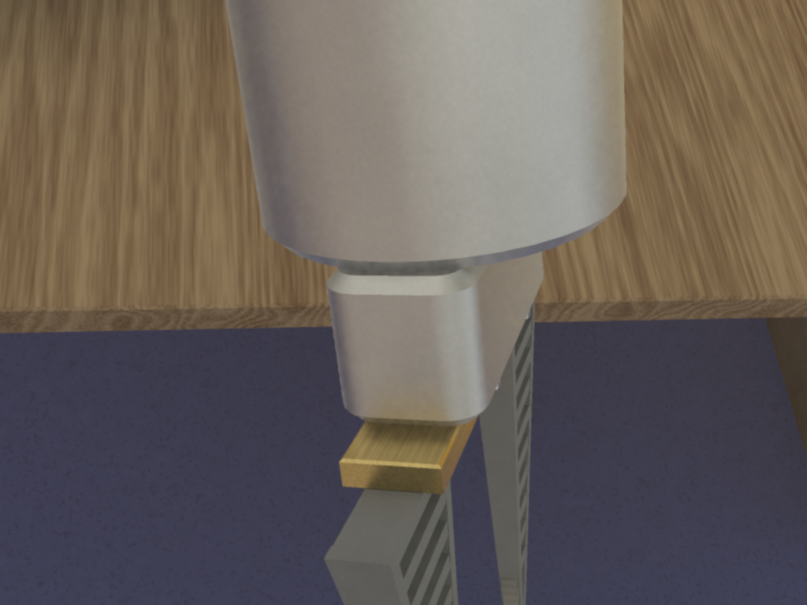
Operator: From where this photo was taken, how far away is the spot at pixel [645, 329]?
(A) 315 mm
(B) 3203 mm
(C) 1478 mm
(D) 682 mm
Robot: (C) 1478 mm
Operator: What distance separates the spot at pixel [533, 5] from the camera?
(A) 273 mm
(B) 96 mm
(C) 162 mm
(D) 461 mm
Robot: (C) 162 mm
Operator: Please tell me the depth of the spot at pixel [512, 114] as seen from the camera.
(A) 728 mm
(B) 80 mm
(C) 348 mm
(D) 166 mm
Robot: (D) 166 mm
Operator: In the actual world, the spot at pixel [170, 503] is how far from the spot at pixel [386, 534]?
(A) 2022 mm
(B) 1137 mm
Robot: (B) 1137 mm
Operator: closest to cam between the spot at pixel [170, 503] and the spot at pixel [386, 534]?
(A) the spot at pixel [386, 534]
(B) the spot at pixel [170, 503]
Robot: (A) the spot at pixel [386, 534]
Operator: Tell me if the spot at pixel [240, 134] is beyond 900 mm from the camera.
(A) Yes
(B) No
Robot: (B) No
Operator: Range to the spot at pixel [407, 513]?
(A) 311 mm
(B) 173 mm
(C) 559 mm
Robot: (B) 173 mm
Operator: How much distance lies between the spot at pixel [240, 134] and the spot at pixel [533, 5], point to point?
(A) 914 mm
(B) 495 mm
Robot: (B) 495 mm
